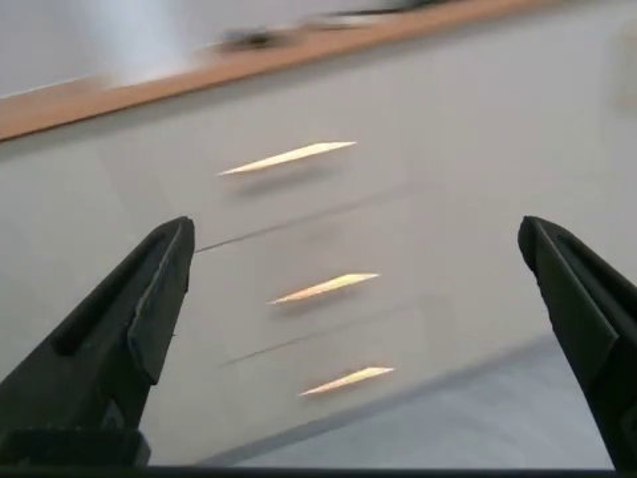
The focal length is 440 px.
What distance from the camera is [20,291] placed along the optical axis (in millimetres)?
616

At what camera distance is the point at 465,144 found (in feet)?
2.199

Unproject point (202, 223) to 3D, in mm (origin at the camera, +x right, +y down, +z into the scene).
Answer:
(-168, -22, 629)

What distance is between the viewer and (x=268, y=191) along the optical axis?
0.629 meters

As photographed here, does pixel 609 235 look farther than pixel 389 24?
Yes

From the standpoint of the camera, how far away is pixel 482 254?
0.778 m

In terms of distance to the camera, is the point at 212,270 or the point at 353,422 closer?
the point at 212,270

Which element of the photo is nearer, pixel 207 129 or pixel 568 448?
pixel 207 129

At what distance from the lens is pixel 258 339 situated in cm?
74.7

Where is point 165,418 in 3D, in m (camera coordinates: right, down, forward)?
(-0.278, 0.326, 0.788)

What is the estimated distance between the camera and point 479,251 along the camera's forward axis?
774 mm

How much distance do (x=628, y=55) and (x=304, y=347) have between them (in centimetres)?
70.9

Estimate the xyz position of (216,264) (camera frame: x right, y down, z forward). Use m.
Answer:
(-0.155, 0.040, 0.664)

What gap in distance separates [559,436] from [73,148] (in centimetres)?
99.5

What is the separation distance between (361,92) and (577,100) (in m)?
0.368

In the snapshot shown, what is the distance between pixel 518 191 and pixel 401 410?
538mm

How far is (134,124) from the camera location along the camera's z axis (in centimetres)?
54.5

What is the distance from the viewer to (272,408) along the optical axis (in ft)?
2.735

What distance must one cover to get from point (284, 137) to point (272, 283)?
9.32 inches

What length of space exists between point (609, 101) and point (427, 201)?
0.340 meters

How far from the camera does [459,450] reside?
2.867ft
